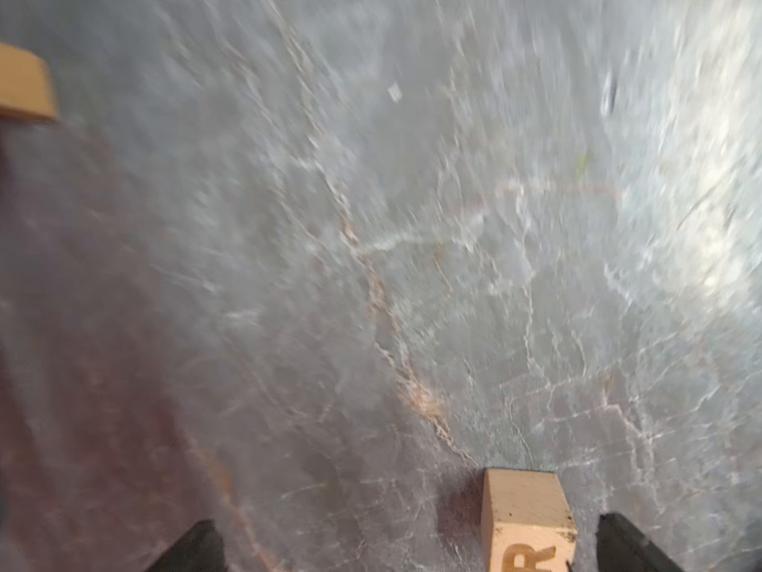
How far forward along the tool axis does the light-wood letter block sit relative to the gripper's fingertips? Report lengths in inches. ~1.4 inches
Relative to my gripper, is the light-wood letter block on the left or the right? Right
